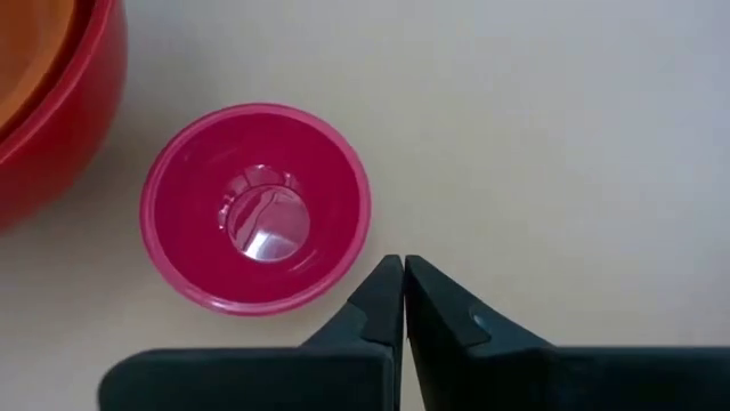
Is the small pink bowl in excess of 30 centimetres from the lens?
Nope.
